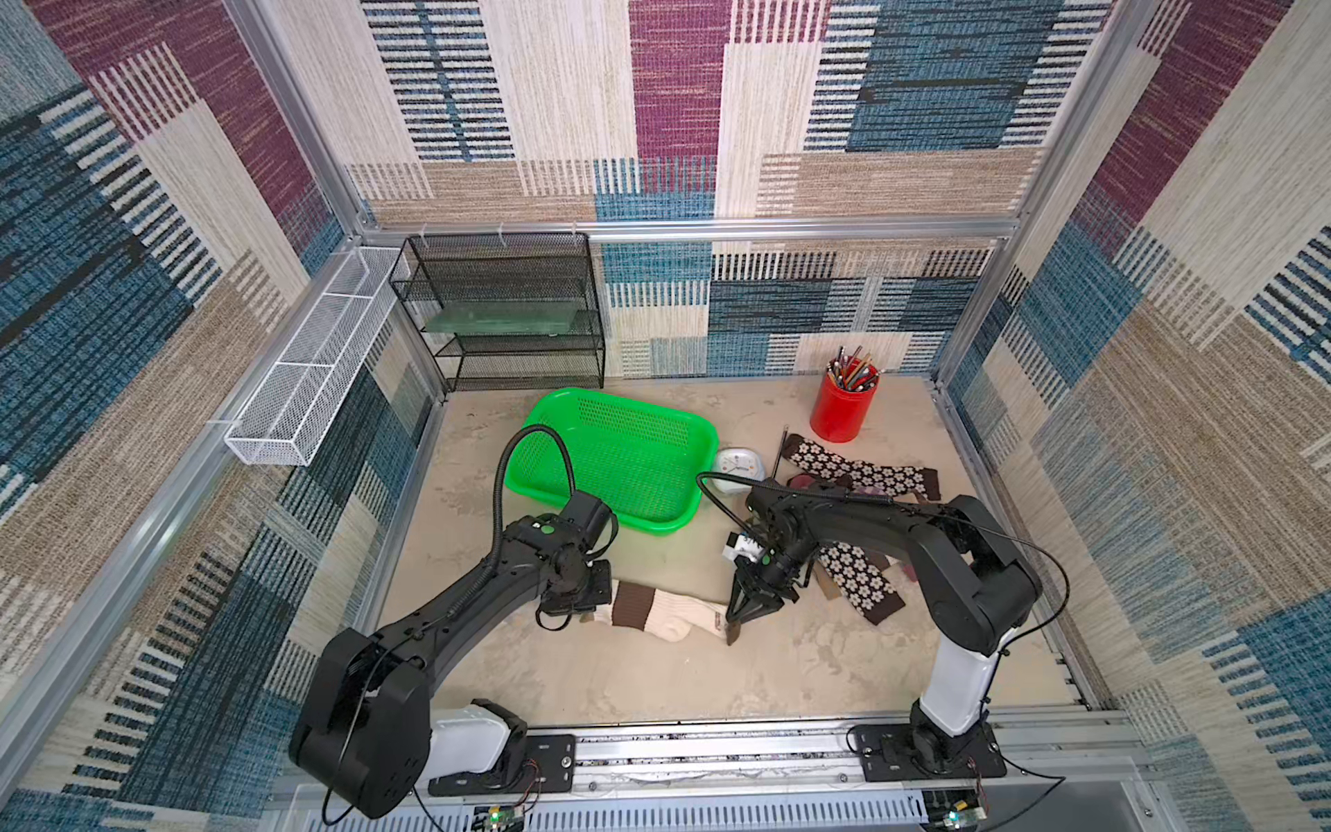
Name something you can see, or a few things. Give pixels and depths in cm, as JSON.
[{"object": "red pencil cup", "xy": [844, 402], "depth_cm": 104.3}, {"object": "green mat on shelf", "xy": [535, 321], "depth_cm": 94.4}, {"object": "black wire mesh shelf", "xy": [500, 319], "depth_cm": 96.4}]
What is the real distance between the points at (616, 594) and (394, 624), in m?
0.429
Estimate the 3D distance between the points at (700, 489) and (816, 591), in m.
0.277
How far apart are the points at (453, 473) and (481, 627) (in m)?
0.648
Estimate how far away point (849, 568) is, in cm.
92.6
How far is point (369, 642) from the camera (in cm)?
43.9
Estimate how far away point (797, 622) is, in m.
0.880
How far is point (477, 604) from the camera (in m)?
0.504
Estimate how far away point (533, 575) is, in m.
0.562
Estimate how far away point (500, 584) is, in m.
0.532
